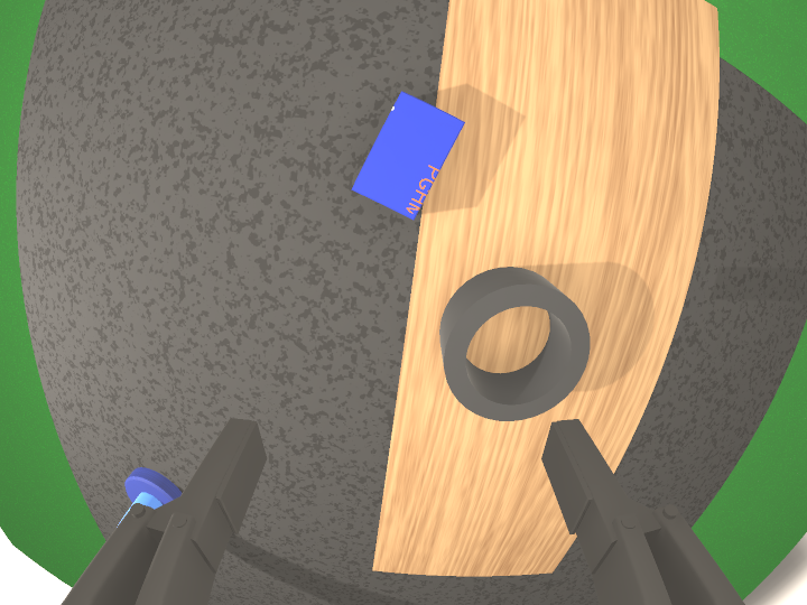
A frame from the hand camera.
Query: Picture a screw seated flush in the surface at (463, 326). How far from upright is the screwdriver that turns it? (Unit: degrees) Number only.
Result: 1
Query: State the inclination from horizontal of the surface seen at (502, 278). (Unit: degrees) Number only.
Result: 90
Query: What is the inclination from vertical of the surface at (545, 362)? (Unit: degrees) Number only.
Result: 0
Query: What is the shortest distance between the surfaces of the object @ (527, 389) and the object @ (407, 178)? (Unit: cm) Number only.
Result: 6
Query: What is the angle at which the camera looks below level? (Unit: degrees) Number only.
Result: 71
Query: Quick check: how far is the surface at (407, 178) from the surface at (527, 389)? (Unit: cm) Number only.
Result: 18
